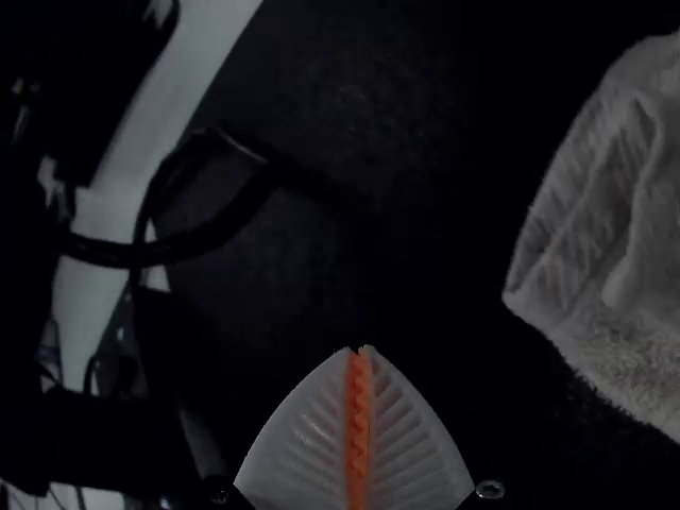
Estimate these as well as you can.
Q: What's the range from the camera to the point at (417,123)? Use cm.
A: approximately 26.7 centimetres
Q: Camera-wise, the point at (166,233) or the point at (307,235), which is closer?
A: the point at (307,235)
Q: Could you tell me how far apart the point at (307,235) and the point at (417,123) really are? Use cm.
A: approximately 8.6 centimetres
Q: I want to know how far the point at (72,378) is from the camera. Use cm.
A: approximately 60.2 centimetres
Q: What's the depth to the point at (414,147)? Use cm.
A: approximately 26.6 centimetres
Q: Which is nearer to us in this shot, the point at (244,238) or the point at (443,55)?
A: the point at (443,55)
